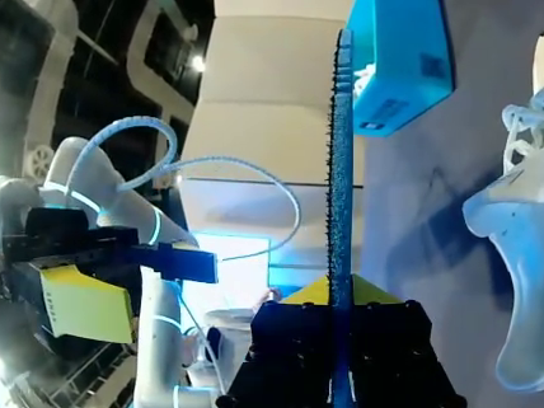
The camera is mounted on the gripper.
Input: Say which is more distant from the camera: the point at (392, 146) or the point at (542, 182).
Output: The point at (392, 146).
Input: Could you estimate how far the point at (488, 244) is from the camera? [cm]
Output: 25.6 centimetres.
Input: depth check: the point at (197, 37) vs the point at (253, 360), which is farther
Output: The point at (197, 37).
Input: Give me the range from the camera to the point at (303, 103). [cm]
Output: 197.4 centimetres.
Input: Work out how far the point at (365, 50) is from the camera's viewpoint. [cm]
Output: 66.2 centimetres.
